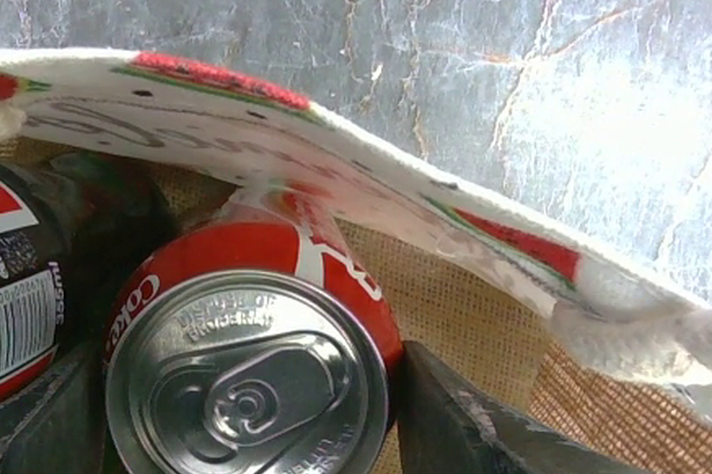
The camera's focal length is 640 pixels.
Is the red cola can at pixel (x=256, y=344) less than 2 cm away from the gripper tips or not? No
